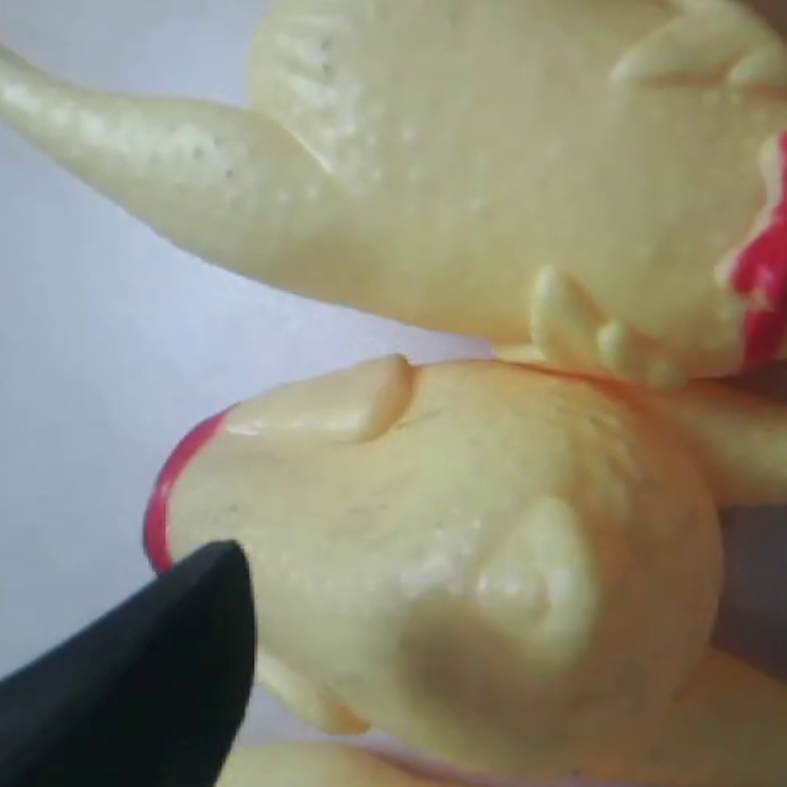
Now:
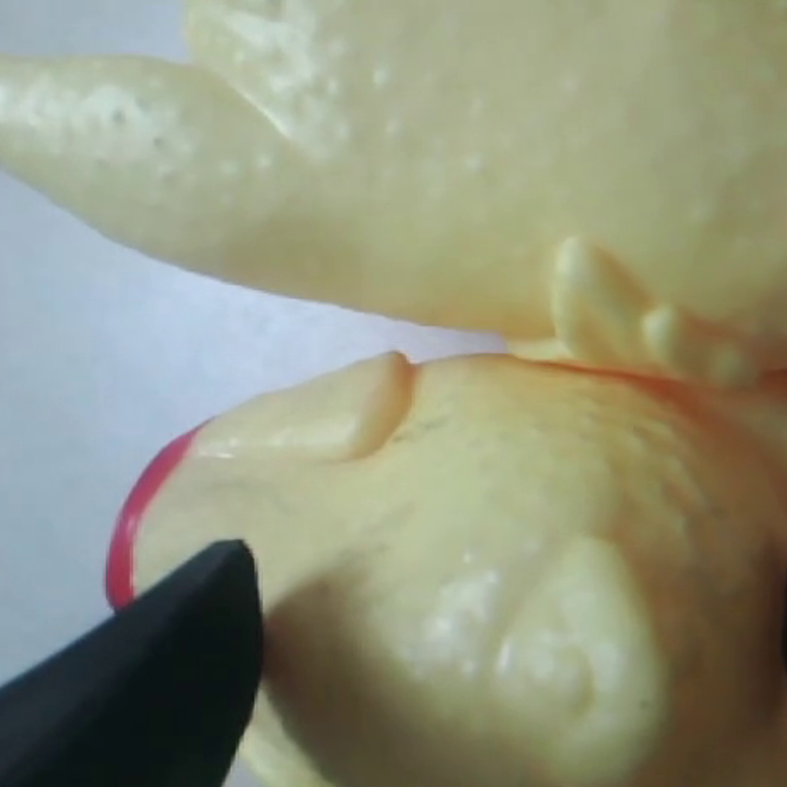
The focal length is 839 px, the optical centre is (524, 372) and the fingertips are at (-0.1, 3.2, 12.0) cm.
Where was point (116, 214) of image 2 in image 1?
[188, 227]
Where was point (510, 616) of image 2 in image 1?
[489, 551]
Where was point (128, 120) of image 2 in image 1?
[206, 154]
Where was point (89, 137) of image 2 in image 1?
[172, 165]
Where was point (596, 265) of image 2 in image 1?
[565, 288]
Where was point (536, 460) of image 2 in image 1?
[514, 439]
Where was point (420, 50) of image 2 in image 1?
[440, 117]
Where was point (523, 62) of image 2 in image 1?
[517, 131]
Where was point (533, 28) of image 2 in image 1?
[526, 106]
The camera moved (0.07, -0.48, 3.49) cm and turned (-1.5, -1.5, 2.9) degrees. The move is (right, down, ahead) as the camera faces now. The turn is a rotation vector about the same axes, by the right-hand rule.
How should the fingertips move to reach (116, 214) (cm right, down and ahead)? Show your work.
Same point in image 1: (188, 227)
Lens distortion: small
With the camera's turn undone = (188, 227) rotated by (1.5, 1.5, -2.9) degrees = (204, 222)
Disparity in x = 204 - 116 = 88 px
Pixels from centre = 204 - 524 = -320 px
Depth = (focal length * move right - pixels from centre * move ahead) / disparity = (839 * 0.07 - (-320) * 3.49) / 88 = (58.73 - (-1116.8)) / 88 = 1175.53 / 88 = 13.4 cm
Right of the camera = (x - centre x) * depth / focal length = (116 - 524) * 13.4 / 839 = -6.5 cm
Down from the camera = (y - centre y) * depth / focal length = (214 - 372) * 13.4 / 839 = -2.5 cm
Offset = (right, down, depth) - fingertips = (-6.5, -2.5, 13.4) - (-0.1, 3.2, 12.0) = (-6.4, -5.7, 1.4) cm
If I closed now, would that point be between the fingertips? no
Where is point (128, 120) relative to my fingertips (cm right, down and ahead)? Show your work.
Same point in image 1: (206, 154)
Lens distortion: small
With the camera's turn undone = (206, 154) rotated by (1.5, 1.5, -2.9) degrees = (218, 148)
Disparity in x = 218 - 128 = 90 px
Pixels from centre = 218 - 524 = -306 px
Depth = (focal length * move right - pixels from centre * move ahead) / disparity = (839 * 0.07 - (-306) * 3.49) / 90 = (58.73 - (-1067.94)) / 90 = 1126.67 / 90 = 12.5 cm
Right of the camera = (x - centre x) * depth / focal length = (128 - 524) * 12.5 / 839 = -5.9 cm
Down from the camera = (y - centre y) * depth / focal length = (120 - 372) * 12.5 / 839 = -3.8 cm
Offset = (right, down, depth) - fingertips = (-5.9, -3.8, 12.5) - (-0.1, 3.2, 12.0) = (-5.8, -7.0, 0.5) cm
If I closed now, would that point be between the fingertips? no
